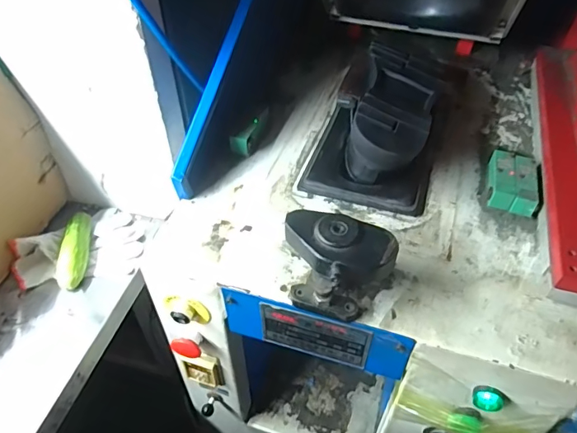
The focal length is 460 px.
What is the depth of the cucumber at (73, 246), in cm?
70.9
